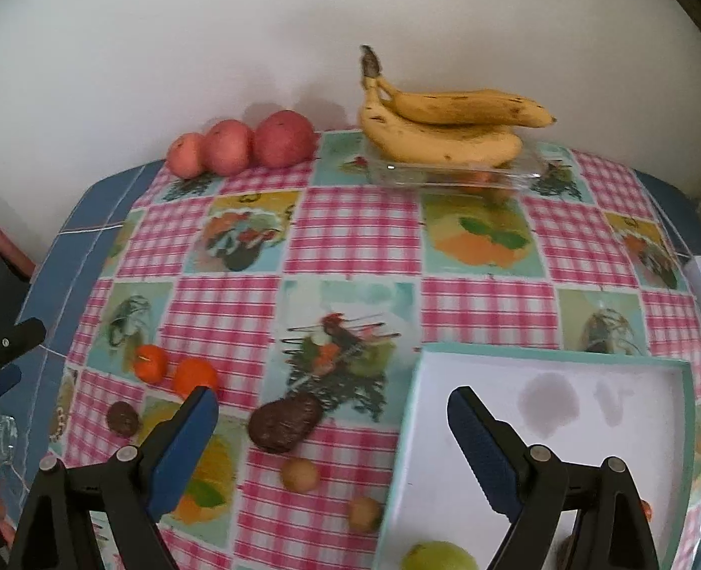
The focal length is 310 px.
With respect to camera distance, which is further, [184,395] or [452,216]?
[452,216]

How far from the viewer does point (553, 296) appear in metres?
0.228

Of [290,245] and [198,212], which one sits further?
[198,212]

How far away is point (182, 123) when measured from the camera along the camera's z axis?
40.5 centimetres

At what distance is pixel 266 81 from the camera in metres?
0.352

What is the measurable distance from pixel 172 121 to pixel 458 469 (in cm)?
59.4

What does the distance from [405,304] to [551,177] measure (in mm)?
271

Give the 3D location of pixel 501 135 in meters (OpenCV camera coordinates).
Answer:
(0.151, -0.150, 0.254)

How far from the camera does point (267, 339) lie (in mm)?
248

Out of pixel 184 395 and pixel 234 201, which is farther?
pixel 234 201

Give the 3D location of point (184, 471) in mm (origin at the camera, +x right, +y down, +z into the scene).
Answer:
(-50, 56, 70)

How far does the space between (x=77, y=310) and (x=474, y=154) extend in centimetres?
51.7

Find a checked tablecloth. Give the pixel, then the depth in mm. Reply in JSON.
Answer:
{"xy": [357, 226], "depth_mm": 294}

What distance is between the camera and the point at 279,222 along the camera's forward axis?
1.023 ft

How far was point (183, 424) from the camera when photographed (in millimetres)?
77

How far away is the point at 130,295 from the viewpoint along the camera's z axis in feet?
0.968

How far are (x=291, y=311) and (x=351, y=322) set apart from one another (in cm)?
5.3

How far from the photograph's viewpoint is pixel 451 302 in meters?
0.241
